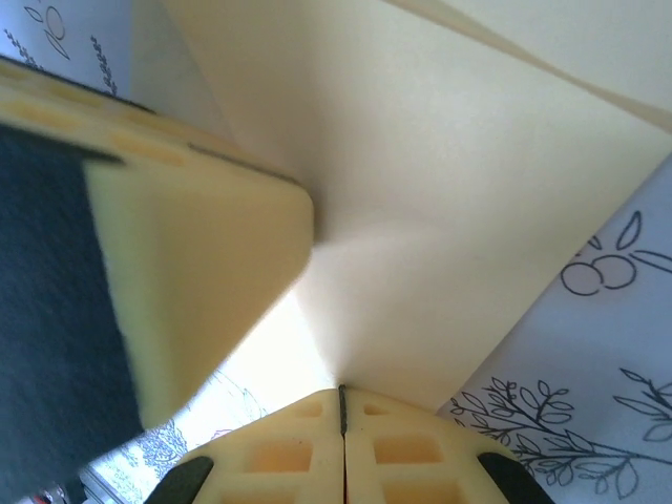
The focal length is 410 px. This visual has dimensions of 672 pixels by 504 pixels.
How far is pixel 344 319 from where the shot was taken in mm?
84

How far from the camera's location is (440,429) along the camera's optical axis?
0.07 metres

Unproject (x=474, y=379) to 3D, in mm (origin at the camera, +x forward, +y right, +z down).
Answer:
(72, 24, 23)

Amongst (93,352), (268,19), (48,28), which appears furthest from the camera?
(48,28)

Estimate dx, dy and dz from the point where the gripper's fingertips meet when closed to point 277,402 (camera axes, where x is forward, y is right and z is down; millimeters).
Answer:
(16, -18, 5)

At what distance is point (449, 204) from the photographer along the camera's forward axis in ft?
0.21

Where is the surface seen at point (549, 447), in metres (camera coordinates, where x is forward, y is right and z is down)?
(0.069, 0.036, 0.033)

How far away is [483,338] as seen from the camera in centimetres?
6.8

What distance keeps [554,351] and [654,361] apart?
0.040 feet

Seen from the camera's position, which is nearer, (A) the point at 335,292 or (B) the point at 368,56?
(B) the point at 368,56

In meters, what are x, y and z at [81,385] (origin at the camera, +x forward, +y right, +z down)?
(0.047, -0.030, 0.015)

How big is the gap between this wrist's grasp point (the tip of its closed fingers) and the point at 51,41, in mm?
118

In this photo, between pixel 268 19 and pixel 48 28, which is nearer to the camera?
pixel 268 19

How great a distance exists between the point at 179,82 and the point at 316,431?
0.242ft

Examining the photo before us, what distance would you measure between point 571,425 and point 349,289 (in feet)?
0.14

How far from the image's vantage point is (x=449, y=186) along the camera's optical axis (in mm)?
62

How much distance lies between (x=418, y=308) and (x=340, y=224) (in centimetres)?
2.1

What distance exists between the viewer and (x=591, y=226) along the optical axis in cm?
5.3

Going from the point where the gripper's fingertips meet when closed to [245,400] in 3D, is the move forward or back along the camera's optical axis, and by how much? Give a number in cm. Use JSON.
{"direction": "forward", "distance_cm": 2.5}

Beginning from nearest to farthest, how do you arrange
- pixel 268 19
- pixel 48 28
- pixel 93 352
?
1. pixel 93 352
2. pixel 268 19
3. pixel 48 28

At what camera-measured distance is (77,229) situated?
3.9 cm

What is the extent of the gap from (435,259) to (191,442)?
0.13 meters

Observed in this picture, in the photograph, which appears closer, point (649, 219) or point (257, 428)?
point (649, 219)

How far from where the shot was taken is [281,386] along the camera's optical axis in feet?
0.34

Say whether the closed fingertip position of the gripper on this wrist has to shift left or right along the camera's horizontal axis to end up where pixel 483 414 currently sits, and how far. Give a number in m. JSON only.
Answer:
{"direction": "right", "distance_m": 0.025}

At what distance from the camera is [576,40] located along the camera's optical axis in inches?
1.85

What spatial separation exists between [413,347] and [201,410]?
92mm
